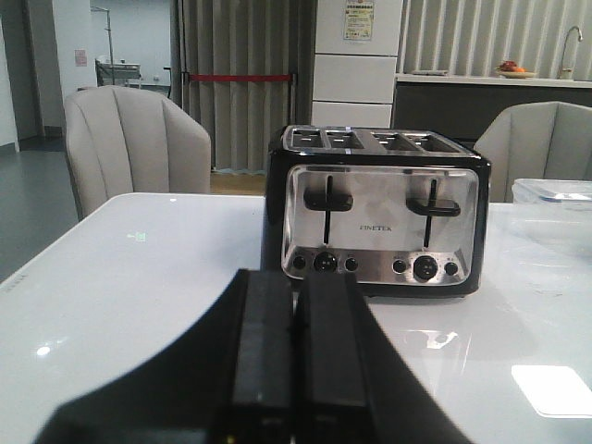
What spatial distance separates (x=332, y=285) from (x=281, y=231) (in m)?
0.408

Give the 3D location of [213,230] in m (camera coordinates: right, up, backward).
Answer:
(-0.139, -0.049, -0.756)

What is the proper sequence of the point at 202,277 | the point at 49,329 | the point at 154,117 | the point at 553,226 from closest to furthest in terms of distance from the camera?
1. the point at 49,329
2. the point at 202,277
3. the point at 553,226
4. the point at 154,117

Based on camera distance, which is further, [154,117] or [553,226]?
[154,117]

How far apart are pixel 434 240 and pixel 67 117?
1.258 metres

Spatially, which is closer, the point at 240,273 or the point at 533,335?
the point at 240,273

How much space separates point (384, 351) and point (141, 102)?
5.507ft

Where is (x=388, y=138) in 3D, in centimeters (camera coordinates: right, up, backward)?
(13.1, 9.1, -65.3)

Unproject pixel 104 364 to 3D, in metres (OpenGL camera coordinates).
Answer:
(-0.176, -0.149, -0.418)

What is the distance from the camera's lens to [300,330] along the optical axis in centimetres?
9.5

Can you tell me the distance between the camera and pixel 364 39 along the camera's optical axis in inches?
131.47

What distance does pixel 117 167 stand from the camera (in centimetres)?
153.1

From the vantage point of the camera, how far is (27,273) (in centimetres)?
58.7

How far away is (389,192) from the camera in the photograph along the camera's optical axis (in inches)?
20.06

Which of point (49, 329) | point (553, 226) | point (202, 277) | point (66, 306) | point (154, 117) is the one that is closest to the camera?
point (49, 329)

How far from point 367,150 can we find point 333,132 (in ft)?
0.489

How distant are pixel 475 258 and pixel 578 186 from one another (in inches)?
15.12

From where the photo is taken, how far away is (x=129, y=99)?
5.243ft

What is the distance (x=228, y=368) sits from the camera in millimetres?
75

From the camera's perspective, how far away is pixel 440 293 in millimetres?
531

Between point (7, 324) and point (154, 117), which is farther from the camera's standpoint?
point (154, 117)

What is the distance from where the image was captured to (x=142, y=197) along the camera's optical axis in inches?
35.99

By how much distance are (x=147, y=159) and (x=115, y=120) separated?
168 mm
